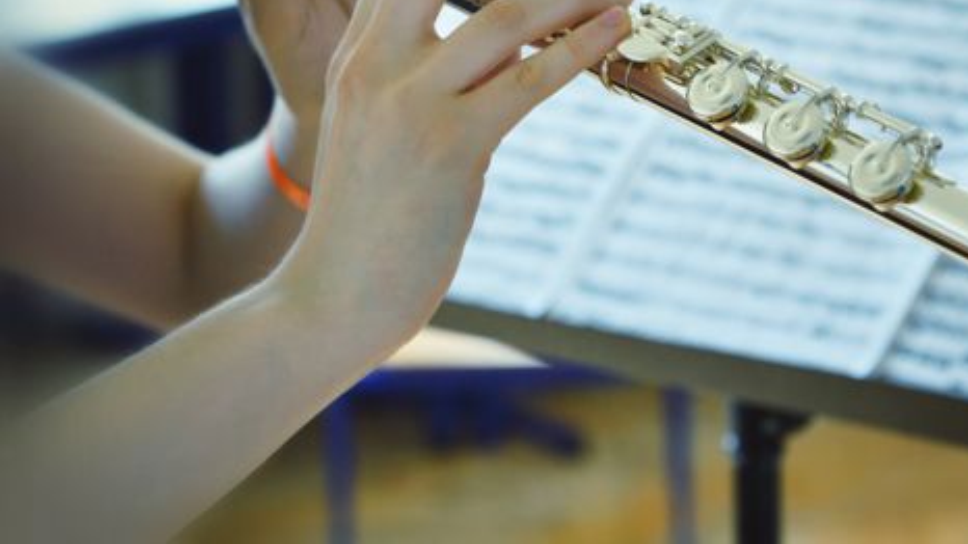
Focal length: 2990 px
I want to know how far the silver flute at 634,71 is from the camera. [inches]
Roughly 51.9 inches.
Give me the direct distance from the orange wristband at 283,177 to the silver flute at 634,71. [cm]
Roughly 30.7 centimetres.
